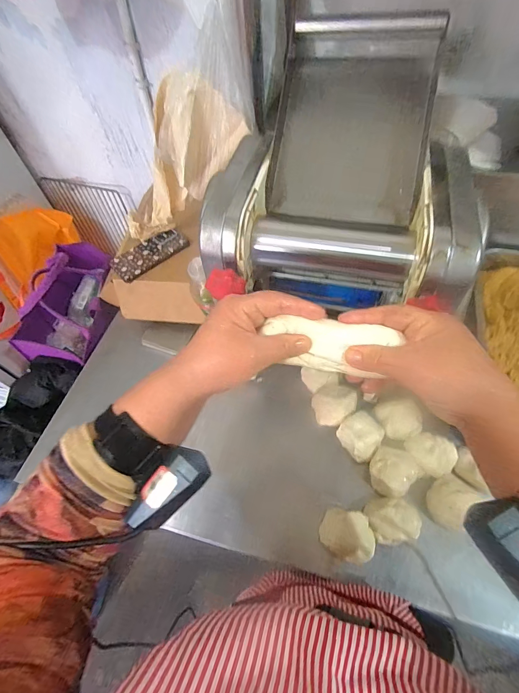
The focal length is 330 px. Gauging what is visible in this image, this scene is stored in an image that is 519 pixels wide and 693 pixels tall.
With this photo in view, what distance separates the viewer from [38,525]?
0.791 feet

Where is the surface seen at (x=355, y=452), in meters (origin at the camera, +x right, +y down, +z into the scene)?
(0.155, 0.170, 0.528)

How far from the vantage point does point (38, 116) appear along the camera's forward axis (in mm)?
923

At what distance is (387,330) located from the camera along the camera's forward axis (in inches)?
10.76

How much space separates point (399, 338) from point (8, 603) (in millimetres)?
330

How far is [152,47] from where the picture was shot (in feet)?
2.282

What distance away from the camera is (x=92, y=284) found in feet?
2.941

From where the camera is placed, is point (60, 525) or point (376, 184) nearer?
point (60, 525)

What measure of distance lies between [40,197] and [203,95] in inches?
35.63

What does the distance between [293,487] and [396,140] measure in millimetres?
594

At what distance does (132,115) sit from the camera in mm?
836

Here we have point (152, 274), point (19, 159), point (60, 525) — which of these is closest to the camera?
point (60, 525)

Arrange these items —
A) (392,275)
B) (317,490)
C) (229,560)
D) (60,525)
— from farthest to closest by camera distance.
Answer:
1. (229,560)
2. (317,490)
3. (392,275)
4. (60,525)

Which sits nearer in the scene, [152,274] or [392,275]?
[392,275]

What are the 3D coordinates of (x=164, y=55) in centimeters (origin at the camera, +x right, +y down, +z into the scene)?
(-20.4, -62.4, 70.5)

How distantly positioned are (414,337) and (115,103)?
0.960m

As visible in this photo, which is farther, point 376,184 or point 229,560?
point 229,560

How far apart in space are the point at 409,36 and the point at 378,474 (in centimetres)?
59.4

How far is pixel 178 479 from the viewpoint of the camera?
0.823ft

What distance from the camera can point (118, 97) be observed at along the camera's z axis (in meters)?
0.810

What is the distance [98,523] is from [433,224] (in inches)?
15.66

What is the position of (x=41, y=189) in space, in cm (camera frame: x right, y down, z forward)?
(-70.9, -51.1, 106.6)

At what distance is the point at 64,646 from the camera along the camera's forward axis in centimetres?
21.4
